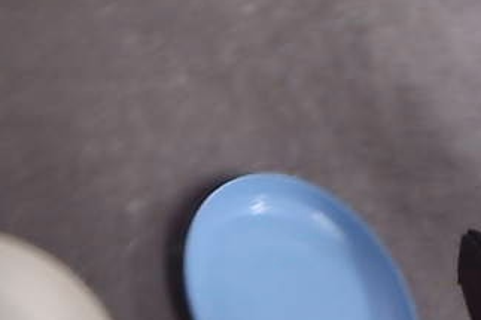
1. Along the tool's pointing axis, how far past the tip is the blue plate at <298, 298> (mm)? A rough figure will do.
318
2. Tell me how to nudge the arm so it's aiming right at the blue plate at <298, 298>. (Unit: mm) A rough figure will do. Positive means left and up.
-64, -253
